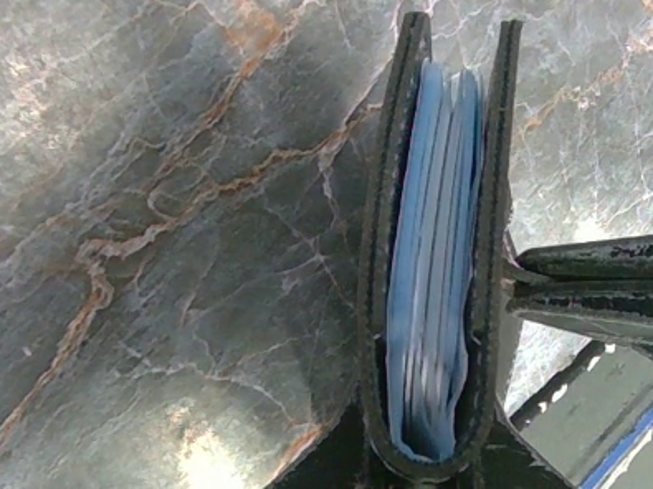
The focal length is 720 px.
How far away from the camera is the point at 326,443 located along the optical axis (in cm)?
10.0

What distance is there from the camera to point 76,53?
11.1 cm

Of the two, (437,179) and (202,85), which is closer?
(437,179)

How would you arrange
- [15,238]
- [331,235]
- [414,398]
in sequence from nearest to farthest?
[414,398] → [15,238] → [331,235]

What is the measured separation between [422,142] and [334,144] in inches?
1.63

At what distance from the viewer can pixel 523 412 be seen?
0.223 m

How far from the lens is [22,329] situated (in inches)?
4.56

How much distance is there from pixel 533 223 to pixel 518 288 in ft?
0.204

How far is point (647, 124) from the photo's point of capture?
224mm

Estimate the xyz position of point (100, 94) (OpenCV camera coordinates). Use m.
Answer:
(-0.033, -0.022, 0.114)

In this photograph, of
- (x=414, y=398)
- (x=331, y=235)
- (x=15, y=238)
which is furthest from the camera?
(x=331, y=235)

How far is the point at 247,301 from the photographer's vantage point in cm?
14.1

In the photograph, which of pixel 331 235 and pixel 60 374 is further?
pixel 331 235

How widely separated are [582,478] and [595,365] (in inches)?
1.94

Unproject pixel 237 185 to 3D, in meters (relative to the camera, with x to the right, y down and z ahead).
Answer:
(-0.015, -0.010, 0.133)

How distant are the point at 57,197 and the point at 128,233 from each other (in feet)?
0.042

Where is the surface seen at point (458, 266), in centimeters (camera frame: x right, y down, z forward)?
(1.8, 0.3, 9.7)

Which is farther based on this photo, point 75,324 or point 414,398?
point 75,324

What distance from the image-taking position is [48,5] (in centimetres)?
10.6

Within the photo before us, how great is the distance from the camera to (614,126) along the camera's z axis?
8.27 inches

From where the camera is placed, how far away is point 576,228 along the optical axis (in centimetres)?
21.2

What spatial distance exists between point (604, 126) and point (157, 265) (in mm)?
142
